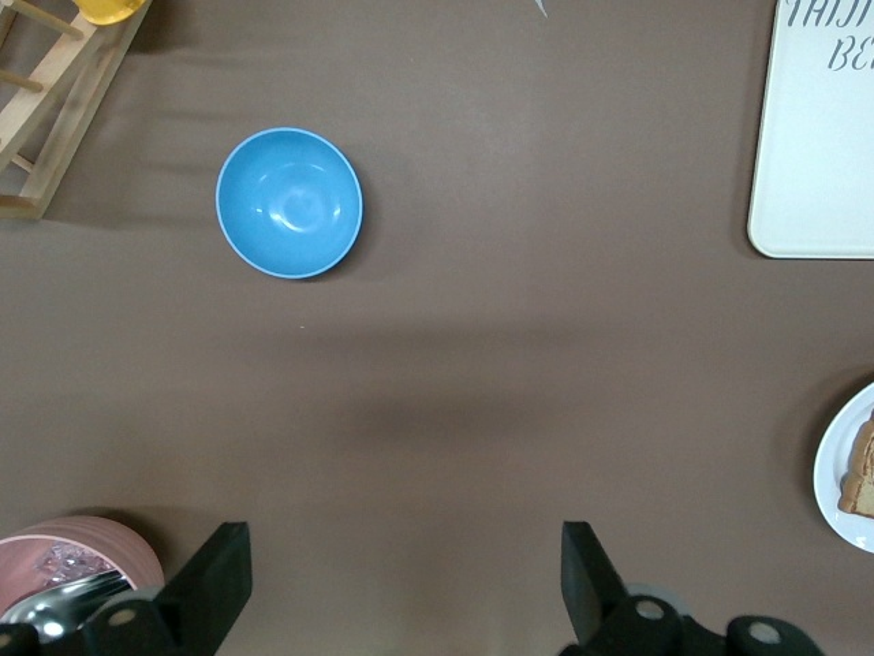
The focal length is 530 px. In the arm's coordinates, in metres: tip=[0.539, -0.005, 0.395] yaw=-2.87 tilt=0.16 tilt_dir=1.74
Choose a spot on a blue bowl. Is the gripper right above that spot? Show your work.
Blue bowl: pixel (290, 208)
Spot straight below the gripper: (437, 301)
Offset right in the image ≈ -0.143 m
Offset up in the image ≈ 0.098 m
Image right, in the arm's axes = (cos(yaw), sin(yaw)) = (cos(-2.87), sin(-2.87)) = (-0.963, -0.268)
Image up, in the arm's axes = (-sin(yaw), cos(yaw)) = (0.268, -0.963)
Move = offset right · image right + offset up · image up = -0.143 · (-0.963, -0.268) + 0.098 · (0.268, -0.963) = (0.164, -0.056) m
Goal = tip + move = (0.539, -0.005) + (0.164, -0.056) = (0.703, -0.061) m
Distance to move = √(0.164² + (-0.056)²) = 0.173 m
Lined up (within 0.02 m)? 0.173 ≥ 0.02, so no
